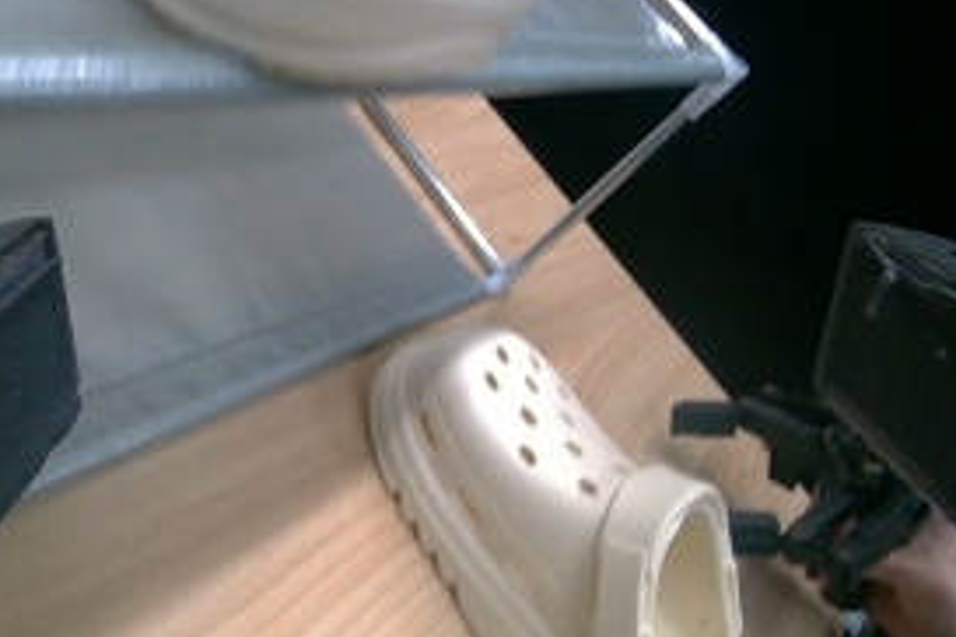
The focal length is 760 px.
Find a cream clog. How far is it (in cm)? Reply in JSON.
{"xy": [576, 540], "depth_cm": 30.2}
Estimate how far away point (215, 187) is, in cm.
40.5
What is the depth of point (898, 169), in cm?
79.1
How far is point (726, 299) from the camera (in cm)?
90.9
